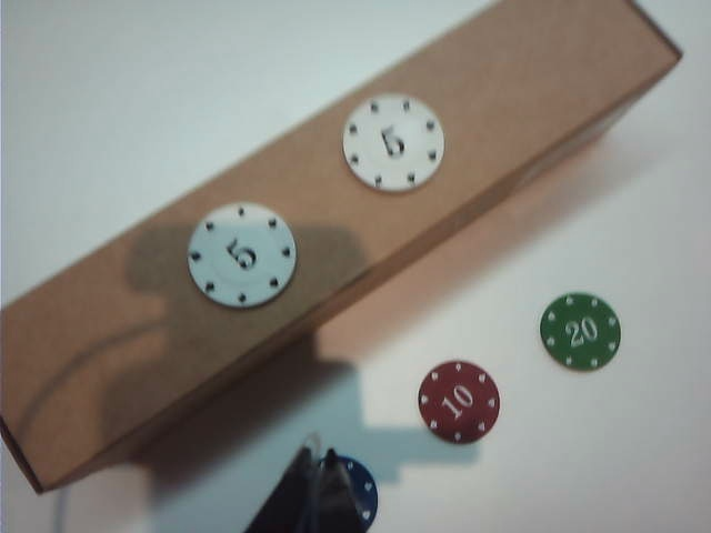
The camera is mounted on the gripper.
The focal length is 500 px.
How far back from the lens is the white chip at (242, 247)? The white chip at (242, 247) is at a depth of 183 millimetres.
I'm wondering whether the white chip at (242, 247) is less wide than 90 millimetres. Yes
